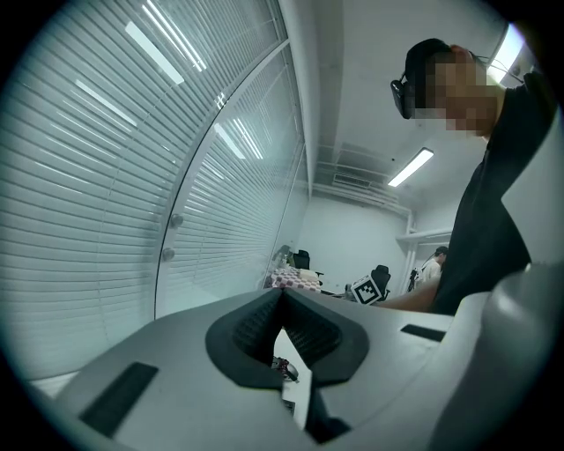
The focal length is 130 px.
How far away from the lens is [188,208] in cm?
38.1

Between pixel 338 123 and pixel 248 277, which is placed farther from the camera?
pixel 338 123

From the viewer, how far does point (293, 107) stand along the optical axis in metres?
1.032

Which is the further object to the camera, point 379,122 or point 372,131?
point 372,131

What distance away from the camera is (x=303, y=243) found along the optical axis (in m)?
4.156

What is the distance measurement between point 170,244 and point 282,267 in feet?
6.722

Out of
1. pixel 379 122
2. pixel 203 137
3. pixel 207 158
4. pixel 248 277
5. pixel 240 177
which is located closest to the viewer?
pixel 203 137

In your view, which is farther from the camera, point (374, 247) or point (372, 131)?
point (374, 247)

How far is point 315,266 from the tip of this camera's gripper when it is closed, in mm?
4206

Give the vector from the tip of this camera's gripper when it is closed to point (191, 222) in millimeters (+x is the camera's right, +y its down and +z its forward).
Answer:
(-324, -63, 301)

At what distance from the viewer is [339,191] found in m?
4.140

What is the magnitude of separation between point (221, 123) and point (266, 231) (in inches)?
35.57

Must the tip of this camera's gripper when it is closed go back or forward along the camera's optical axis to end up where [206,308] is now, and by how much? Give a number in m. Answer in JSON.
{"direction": "back", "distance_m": 0.044}

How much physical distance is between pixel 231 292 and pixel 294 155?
1.540m

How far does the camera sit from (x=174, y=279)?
0.367 metres

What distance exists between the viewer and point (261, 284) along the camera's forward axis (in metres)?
1.409

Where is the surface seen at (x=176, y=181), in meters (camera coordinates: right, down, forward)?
(-0.307, -0.128, 0.316)

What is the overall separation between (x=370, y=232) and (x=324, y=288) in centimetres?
241.7

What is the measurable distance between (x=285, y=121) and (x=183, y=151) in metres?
0.972

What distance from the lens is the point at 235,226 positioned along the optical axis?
0.696 metres

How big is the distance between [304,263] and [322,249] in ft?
2.798

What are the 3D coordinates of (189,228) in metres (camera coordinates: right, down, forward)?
(-0.323, 0.012, 0.405)

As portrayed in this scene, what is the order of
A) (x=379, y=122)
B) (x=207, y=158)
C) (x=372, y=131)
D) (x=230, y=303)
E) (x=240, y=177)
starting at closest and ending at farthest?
(x=230, y=303), (x=207, y=158), (x=240, y=177), (x=379, y=122), (x=372, y=131)

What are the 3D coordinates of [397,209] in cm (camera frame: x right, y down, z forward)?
(409.5, -57.2, 388.8)

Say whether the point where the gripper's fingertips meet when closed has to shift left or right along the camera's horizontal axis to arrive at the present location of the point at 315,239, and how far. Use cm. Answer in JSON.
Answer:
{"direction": "right", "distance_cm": 102.7}

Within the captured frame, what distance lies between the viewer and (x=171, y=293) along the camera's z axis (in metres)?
0.358

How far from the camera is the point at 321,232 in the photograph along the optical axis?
418.0 cm
